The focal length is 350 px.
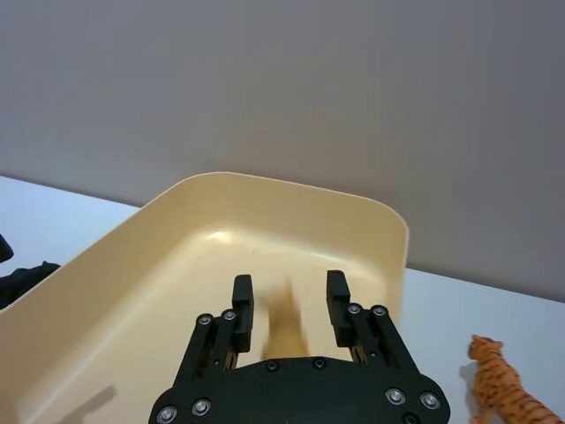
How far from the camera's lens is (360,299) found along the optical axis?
346 mm

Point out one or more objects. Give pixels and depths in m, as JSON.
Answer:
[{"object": "box", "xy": [238, 265], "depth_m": 0.387}]

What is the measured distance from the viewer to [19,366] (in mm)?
249

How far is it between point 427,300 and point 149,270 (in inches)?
11.17

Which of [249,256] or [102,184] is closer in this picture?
[249,256]

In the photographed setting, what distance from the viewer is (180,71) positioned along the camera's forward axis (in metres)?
0.354

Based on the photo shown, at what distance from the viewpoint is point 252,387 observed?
106mm

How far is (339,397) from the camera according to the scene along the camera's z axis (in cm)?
10.2

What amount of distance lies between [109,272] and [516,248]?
38.0cm

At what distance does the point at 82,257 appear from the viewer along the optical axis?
28.3cm

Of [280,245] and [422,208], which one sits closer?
[422,208]

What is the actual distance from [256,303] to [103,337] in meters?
0.140

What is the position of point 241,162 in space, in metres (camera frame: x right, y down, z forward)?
(-0.045, -0.056, 0.392)

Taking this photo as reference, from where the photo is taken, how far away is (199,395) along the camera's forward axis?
0.104 m

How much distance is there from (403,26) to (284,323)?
0.271 m

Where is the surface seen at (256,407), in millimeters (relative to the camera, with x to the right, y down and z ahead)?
(-7, 56, 99)

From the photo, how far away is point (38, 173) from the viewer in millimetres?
540

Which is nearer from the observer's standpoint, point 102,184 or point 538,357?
point 538,357
